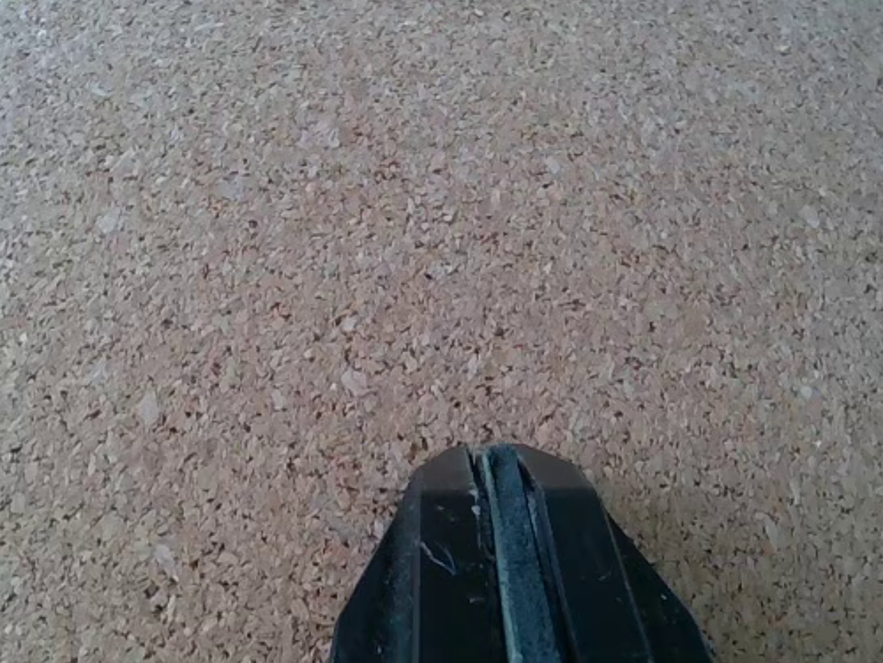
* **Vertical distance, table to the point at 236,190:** 0.0 cm
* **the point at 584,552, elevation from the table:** 3.3 cm
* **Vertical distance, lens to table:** 10.3 cm
